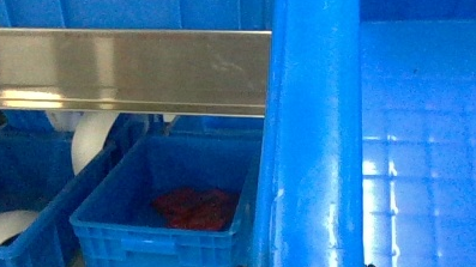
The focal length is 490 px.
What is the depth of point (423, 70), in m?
0.280
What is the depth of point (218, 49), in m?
0.488
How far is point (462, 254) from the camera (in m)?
0.233
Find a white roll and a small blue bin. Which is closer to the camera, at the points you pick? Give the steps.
White roll: at (94, 128), depth ≈ 120.5 cm
Small blue bin: at (131, 252), depth ≈ 92.7 cm
Compare the depths: 92.7 < 120.5
Closer: small blue bin
